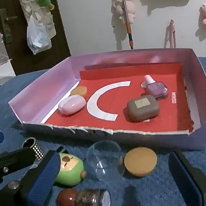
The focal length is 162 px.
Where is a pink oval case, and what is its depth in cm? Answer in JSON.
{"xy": [72, 104], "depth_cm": 29.1}
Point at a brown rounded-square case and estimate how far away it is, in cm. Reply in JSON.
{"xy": [142, 108], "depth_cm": 24.7}
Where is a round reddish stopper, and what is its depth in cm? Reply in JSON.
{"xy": [67, 200], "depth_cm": 14.3}
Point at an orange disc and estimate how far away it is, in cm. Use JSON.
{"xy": [78, 91], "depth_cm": 34.6}
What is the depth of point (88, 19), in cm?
139.0
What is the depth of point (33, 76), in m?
0.584
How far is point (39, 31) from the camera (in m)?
1.016
